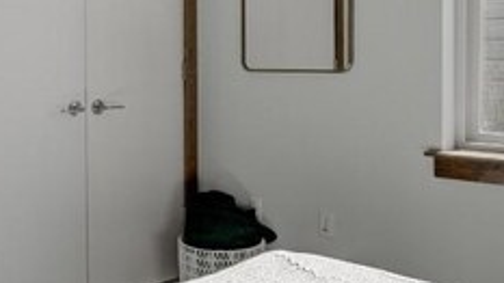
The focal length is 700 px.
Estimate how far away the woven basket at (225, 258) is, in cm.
309.2
